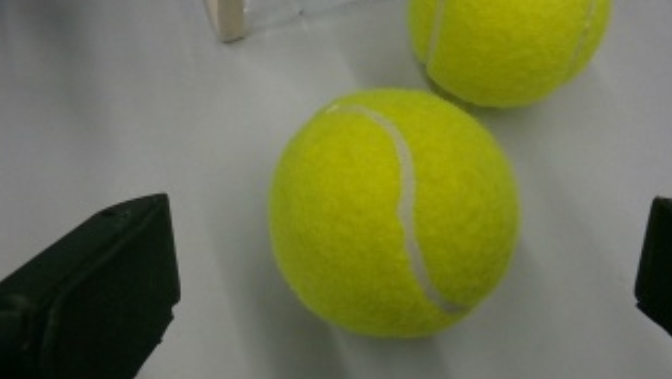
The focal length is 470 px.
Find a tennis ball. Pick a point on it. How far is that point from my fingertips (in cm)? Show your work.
Where the fingertips would meet: pixel (401, 210), depth: about 11.2 cm
Tennis ball: pixel (394, 197), depth: about 9.9 cm
Ahead = object depth - fingertip depth = 9.9 - 11.2 = -1.3 cm
Right of the fingertips: about -0.3 cm
Down from the fingertips: about -0.3 cm
Straight-line distance = sqrt(ahead^2 + right^2 + down^2) = sqrt((-1.3)^2 + (-0.3)^2 + (-0.3)^2) = 1.4 cm
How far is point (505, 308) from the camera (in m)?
0.156
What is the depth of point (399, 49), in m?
0.197
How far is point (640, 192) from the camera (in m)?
0.177
